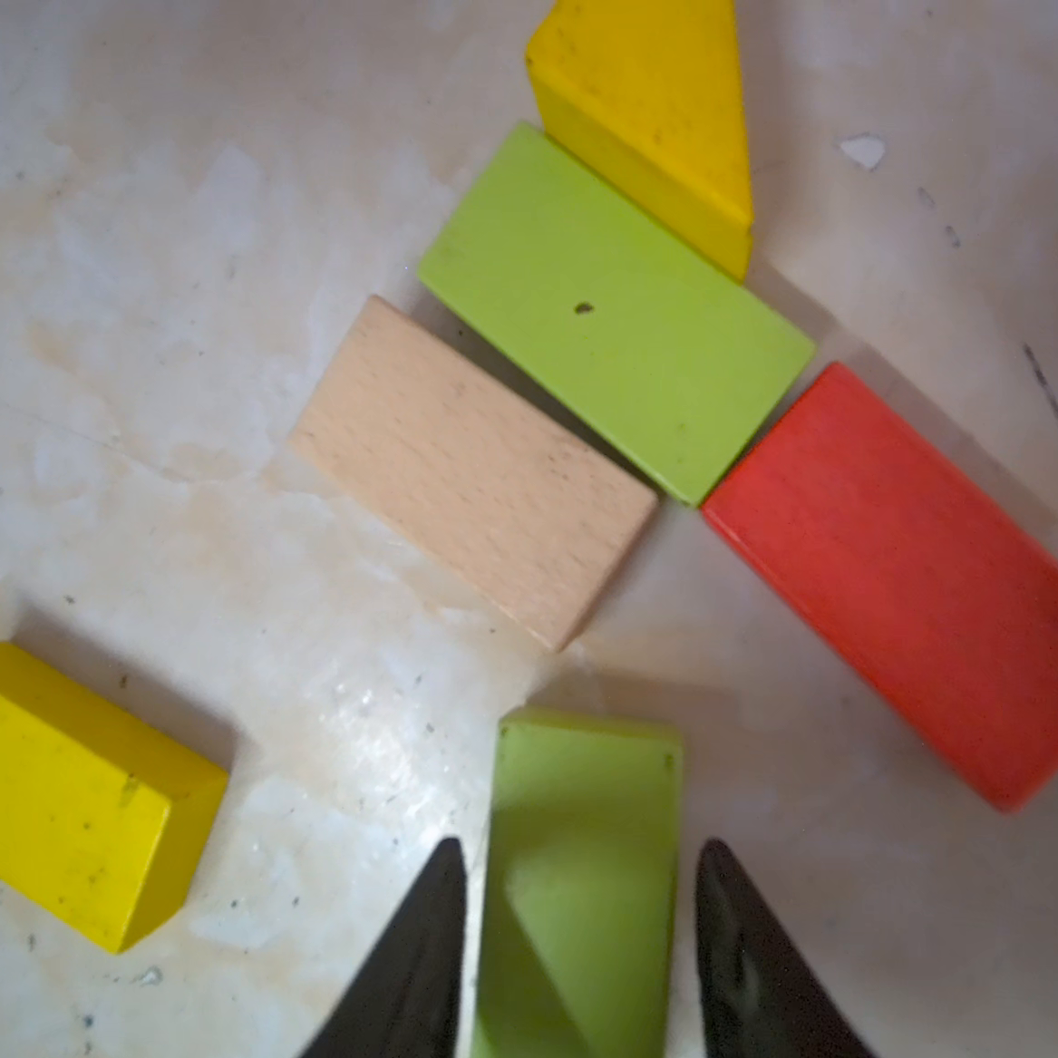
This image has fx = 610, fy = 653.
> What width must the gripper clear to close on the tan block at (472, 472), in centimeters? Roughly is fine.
3 centimeters
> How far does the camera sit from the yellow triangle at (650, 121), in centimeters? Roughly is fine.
8 centimeters
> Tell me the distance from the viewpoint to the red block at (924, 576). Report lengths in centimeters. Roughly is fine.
9 centimeters
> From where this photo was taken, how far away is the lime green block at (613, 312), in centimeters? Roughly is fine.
10 centimeters
